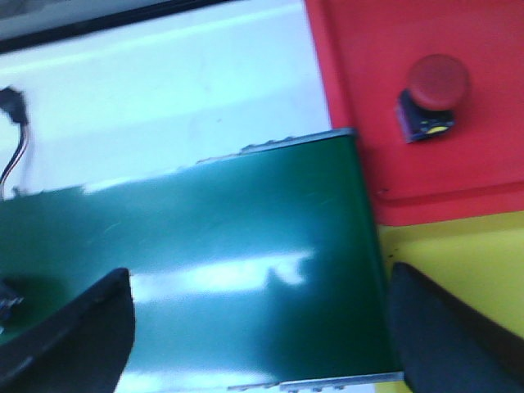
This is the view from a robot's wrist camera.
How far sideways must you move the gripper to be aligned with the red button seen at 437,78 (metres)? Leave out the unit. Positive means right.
0.11
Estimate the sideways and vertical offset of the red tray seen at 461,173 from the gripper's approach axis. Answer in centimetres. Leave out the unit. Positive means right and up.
(15, -3)
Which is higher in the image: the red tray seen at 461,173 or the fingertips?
the red tray seen at 461,173
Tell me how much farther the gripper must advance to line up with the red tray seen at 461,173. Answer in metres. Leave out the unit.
0.20
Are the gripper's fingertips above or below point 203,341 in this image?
above
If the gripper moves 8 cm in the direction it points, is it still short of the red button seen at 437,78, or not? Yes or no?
yes
